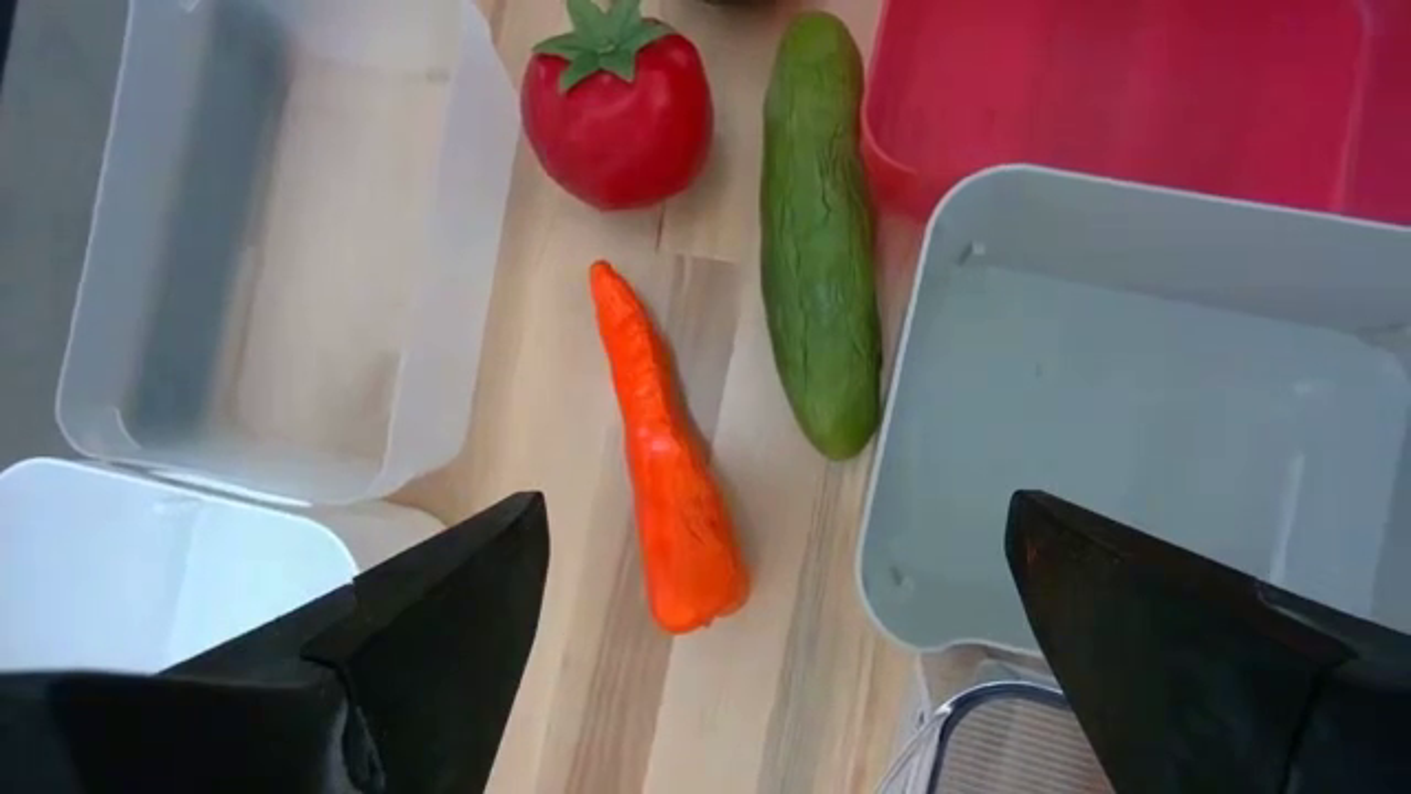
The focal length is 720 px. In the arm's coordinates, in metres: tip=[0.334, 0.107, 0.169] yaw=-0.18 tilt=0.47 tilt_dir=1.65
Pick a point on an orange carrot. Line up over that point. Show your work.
Orange carrot: pixel (697, 576)
Going straight down, the gripper lands at: (798, 499)
Error right in the picture ≈ -0.034 m
Error up in the picture ≈ -0.025 m
Picture right, in the arm's axes = (cos(yaw), sin(yaw)) = (cos(-0.18), sin(-0.18)) = (0.984, -0.179)
Picture up, in the arm's axes = (-sin(yaw), cos(yaw)) = (0.179, 0.984)
Move = error right * picture right + error up * picture up = -0.034 * (0.984, -0.179) + (-0.025) * (0.179, 0.984) = (-0.038, -0.019) m
New position = tip + move = (0.334, 0.107) + (-0.038, -0.019) = (0.296, 0.088) m
Distance to move = sqrt((-0.038)^2 + (-0.019)^2) = 0.042 m
Lined up already (within 0.02 m)? 0.042 >= 0.02, so no
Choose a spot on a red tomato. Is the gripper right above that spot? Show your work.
Red tomato: pixel (614, 131)
Going straight down, the gripper lands at: (798, 499)
Error right in the picture ≈ -0.057 m
Error up in the picture ≈ 0.123 m
Picture right, in the arm's axes = (cos(yaw), sin(yaw)) = (cos(-0.18), sin(-0.18)) = (0.984, -0.179)
Picture up, in the arm's axes = (-sin(yaw), cos(yaw)) = (0.179, 0.984)
Move = error right * picture right + error up * picture up = -0.057 * (0.984, -0.179) + 0.123 * (0.179, 0.984) = (-0.034, 0.131) m
New position = tip + move = (0.334, 0.107) + (-0.034, 0.131) = (0.300, 0.238) m
Distance to move = sqrt((-0.034)^2 + 0.131^2) = 0.135 m
Lined up (within 0.02 m)? 0.135 >= 0.02, so no
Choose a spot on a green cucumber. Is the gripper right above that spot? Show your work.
Green cucumber: pixel (816, 212)
Going straight down, the gripper lands at: (798, 499)
Error right in the picture ≈ 0.009 m
Error up in the picture ≈ 0.098 m
Picture right, in the arm's axes = (cos(yaw), sin(yaw)) = (cos(-0.18), sin(-0.18)) = (0.984, -0.179)
Picture up, in the arm's axes = (-sin(yaw), cos(yaw)) = (0.179, 0.984)
Move = error right * picture right + error up * picture up = 0.009 * (0.984, -0.179) + 0.098 * (0.179, 0.984) = (0.026, 0.095) m
New position = tip + move = (0.334, 0.107) + (0.026, 0.095) = (0.360, 0.202) m
Distance to move = sqrt(0.026^2 + 0.095^2) = 0.098 m
Lined up (within 0.02 m)? 0.098 >= 0.02, so no
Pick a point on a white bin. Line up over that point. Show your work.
White bin: pixel (272, 360)
Going straight down, the gripper lands at: (798, 499)
Error right in the picture ≈ -0.228 m
Error up in the picture ≈ 0.061 m
Picture right, in the arm's axes = (cos(yaw), sin(yaw)) = (cos(-0.18), sin(-0.18)) = (0.984, -0.179)
Picture up, in the arm's axes = (-sin(yaw), cos(yaw)) = (0.179, 0.984)
Move = error right * picture right + error up * picture up = -0.228 * (0.984, -0.179) + 0.061 * (0.179, 0.984) = (-0.213, 0.101) m
New position = tip + move = (0.334, 0.107) + (-0.213, 0.101) = (0.121, 0.208) m
Distance to move = sqrt((-0.213)^2 + 0.101^2) = 0.236 m
Lined up already (within 0.02 m)? 0.236 >= 0.02, so no
